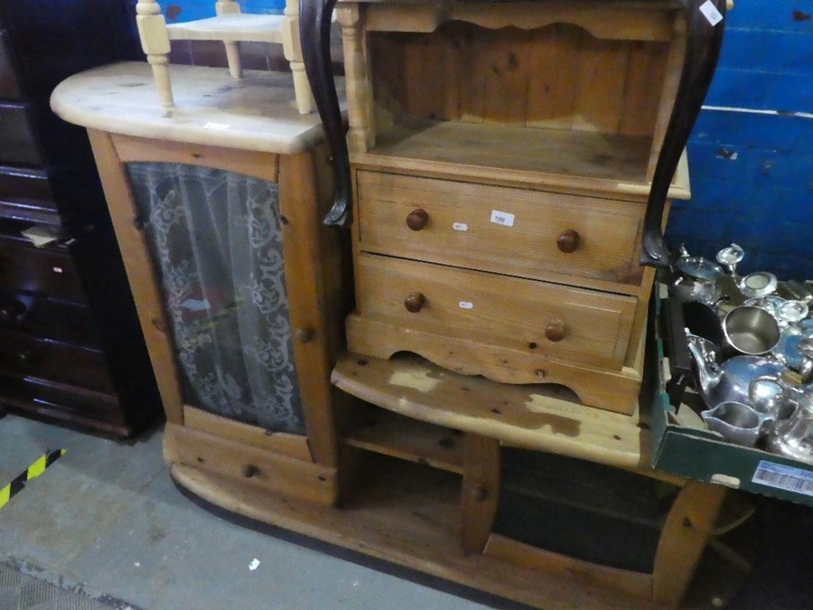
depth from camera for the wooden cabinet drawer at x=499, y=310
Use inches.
61.3in
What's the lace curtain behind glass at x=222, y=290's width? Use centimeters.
25.0cm
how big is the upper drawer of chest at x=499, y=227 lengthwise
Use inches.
19.4in
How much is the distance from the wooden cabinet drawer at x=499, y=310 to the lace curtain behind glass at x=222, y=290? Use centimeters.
58.0cm
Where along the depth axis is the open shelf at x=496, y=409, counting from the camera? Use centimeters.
156.8cm
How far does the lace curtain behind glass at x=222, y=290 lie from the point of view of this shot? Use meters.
1.734m
